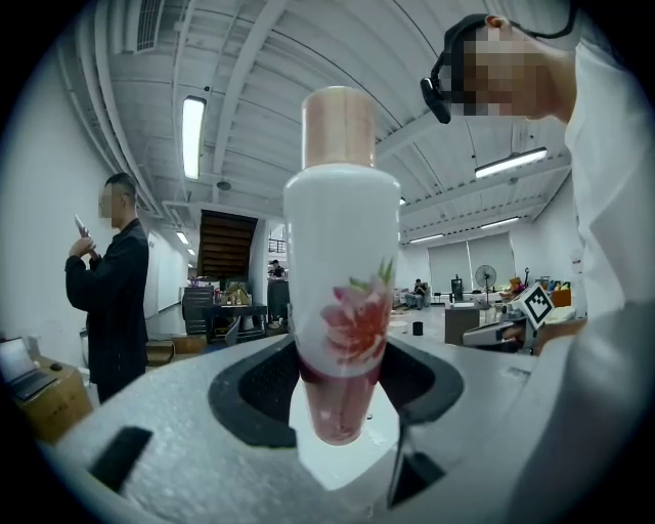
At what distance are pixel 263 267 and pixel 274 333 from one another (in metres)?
1.383

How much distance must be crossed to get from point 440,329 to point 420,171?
3323mm

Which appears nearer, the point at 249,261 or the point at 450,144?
the point at 450,144

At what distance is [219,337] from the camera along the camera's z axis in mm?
2018

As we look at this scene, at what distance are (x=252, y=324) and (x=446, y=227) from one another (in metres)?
5.847

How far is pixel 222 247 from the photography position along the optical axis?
352.2cm

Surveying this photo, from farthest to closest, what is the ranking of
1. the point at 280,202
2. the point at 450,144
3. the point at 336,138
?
the point at 280,202, the point at 450,144, the point at 336,138

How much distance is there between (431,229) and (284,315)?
504.6 cm

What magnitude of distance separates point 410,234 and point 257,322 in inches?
209.39

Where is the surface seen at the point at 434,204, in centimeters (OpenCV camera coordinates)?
(215.4, -116.8, 278.9)

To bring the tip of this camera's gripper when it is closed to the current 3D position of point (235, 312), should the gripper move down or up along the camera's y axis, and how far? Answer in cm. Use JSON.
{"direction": "down", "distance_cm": 75.7}

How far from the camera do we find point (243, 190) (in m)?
2.489

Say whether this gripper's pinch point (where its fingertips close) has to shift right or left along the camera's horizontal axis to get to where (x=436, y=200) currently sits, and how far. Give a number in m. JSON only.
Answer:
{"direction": "right", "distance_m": 2.175}

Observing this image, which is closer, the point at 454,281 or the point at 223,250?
the point at 223,250

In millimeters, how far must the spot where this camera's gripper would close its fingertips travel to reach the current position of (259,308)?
2601

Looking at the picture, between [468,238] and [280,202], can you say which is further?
[468,238]

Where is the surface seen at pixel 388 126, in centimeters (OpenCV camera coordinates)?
(64.8, -153.2, 138.1)

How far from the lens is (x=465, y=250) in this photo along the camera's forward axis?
4798 millimetres

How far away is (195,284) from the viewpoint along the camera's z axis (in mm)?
2329

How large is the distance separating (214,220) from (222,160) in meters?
1.827

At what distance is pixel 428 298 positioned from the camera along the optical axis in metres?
5.584

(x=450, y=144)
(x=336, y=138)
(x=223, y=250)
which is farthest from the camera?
(x=223, y=250)

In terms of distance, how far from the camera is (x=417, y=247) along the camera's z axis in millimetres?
5565

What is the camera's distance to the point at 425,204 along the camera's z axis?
294.2 centimetres

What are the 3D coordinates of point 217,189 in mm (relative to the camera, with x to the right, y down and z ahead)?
(-1896, -1161, 2086)

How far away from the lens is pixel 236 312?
207.2cm

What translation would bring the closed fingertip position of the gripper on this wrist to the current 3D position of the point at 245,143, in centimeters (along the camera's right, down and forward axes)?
(-107.9, -148.9, 138.0)
